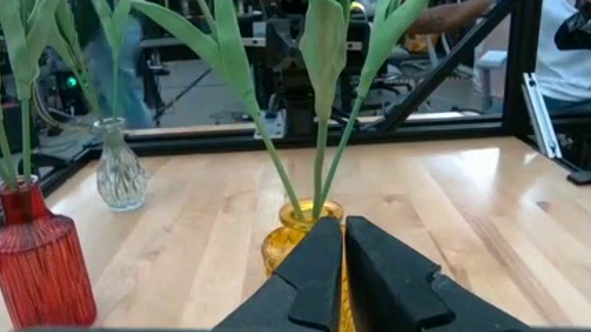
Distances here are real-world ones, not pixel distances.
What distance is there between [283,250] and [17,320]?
0.694 feet

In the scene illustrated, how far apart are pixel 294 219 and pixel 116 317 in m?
0.181

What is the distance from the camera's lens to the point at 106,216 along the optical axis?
0.555 meters

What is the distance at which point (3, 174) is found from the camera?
1.034 ft

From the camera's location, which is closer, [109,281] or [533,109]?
[109,281]

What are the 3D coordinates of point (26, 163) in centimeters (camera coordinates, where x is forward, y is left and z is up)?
(33.2, 20.0, 0.2)

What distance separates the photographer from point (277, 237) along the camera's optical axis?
318mm

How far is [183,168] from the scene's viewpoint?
700 millimetres

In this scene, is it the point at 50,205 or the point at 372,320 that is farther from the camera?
the point at 50,205

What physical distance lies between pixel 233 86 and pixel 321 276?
244 millimetres

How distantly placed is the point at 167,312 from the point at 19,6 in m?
0.259

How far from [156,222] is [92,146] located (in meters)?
0.319

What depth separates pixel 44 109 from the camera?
164.71 inches

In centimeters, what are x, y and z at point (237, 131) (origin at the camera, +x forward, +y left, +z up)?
(82.4, 10.6, 6.3)

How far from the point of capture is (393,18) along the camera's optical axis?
278 millimetres

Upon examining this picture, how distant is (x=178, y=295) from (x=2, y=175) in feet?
0.558

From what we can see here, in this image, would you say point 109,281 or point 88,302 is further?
point 109,281

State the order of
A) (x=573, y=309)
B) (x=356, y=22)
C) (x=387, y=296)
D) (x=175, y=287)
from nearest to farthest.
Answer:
(x=387, y=296), (x=573, y=309), (x=175, y=287), (x=356, y=22)

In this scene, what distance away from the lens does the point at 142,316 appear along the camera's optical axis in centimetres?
37.3

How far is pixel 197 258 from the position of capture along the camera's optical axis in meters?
0.455

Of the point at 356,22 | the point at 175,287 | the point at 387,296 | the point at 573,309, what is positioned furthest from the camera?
the point at 356,22

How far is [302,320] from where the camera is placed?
0.199 feet

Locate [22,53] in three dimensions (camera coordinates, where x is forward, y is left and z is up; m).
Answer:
(0.317, 0.194, 0.080)
